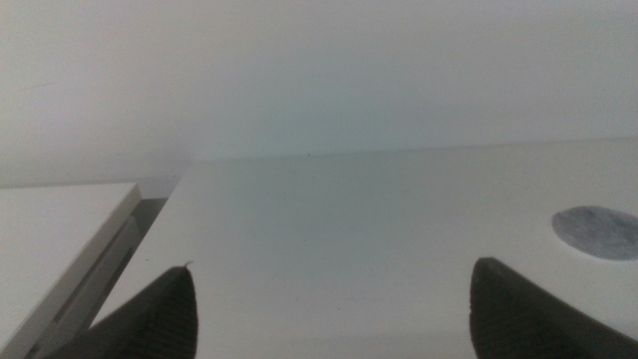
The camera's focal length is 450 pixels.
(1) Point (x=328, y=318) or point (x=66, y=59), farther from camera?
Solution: Point (x=66, y=59)
